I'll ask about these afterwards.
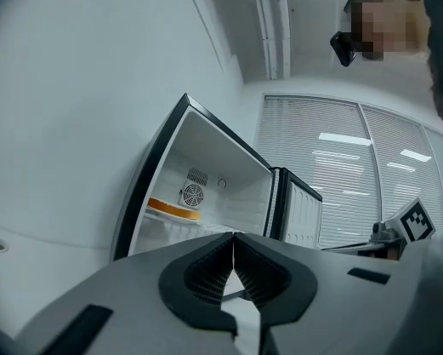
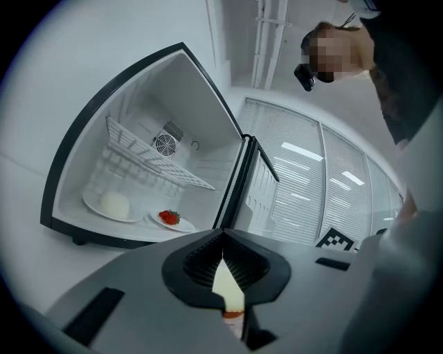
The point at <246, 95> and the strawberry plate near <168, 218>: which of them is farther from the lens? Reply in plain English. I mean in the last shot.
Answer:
I think the point at <246, 95>.
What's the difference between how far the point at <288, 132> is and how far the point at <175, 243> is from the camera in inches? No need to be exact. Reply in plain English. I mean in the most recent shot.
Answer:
Roughly 40 inches farther from the camera.
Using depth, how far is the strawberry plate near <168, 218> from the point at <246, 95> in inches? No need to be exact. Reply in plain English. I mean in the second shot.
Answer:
About 66 inches.
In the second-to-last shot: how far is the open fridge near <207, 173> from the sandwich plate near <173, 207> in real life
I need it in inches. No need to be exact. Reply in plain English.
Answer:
Estimated: 11 inches.
